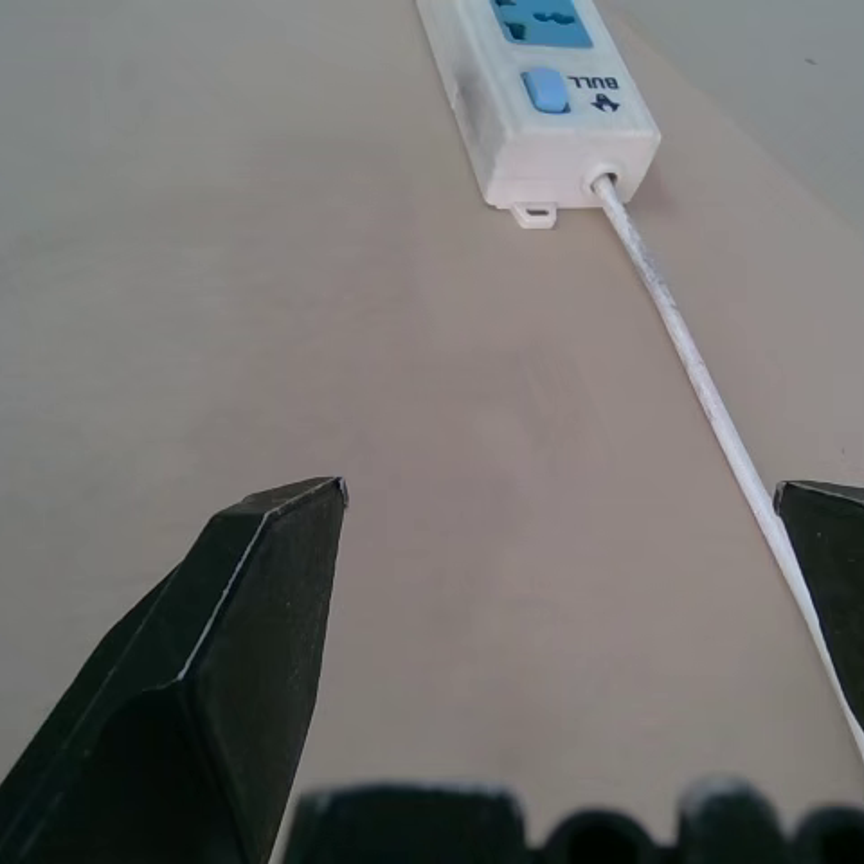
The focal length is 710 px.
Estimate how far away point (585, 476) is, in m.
0.197
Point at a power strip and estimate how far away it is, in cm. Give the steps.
Pixel: (555, 117)
Opposite edges: (457, 123), (623, 64)
Apparent size = sqrt((623 - 457)^2 + (123 - 64)^2) = 176 px
Physical size: about 6.3 cm
Depth = focal length * physical size / apparent size = 710 * 6.3 / 176 = 25.4 cm
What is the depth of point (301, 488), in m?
0.090
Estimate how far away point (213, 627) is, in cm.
6.2
